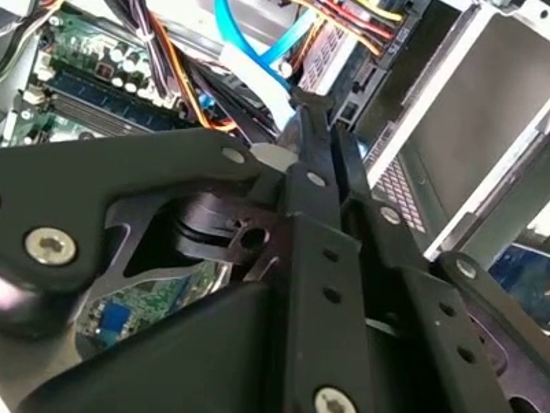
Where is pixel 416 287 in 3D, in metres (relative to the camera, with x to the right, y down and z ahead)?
(0.025, 0.014, 0.098)

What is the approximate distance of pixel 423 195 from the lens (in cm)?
31.5

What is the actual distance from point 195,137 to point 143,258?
0.03m

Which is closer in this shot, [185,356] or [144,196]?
[185,356]

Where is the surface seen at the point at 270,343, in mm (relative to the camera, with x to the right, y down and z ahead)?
(-1, 19, 77)

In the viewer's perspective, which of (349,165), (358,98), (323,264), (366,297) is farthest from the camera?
(358,98)

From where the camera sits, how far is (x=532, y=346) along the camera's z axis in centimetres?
10.3

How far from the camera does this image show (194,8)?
0.35m

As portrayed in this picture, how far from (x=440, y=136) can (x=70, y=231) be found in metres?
0.29

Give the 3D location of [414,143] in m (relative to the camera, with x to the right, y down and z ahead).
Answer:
(0.093, -0.042, 0.360)

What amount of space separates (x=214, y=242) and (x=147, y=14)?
8.11 inches

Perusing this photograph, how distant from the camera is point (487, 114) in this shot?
0.937 feet

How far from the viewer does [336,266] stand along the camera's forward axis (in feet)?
0.30

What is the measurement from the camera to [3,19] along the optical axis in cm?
26.0

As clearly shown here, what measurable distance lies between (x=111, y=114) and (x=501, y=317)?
0.29m

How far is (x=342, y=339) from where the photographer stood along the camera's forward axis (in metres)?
0.08

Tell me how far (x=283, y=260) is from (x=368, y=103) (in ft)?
0.48

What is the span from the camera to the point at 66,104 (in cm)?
35.4

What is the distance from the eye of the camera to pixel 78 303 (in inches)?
2.81

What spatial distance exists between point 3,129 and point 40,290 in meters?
0.37

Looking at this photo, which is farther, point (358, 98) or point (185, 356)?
point (358, 98)

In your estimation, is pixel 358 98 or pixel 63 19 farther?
pixel 63 19

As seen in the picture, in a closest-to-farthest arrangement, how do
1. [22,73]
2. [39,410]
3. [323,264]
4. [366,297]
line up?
[39,410]
[323,264]
[366,297]
[22,73]
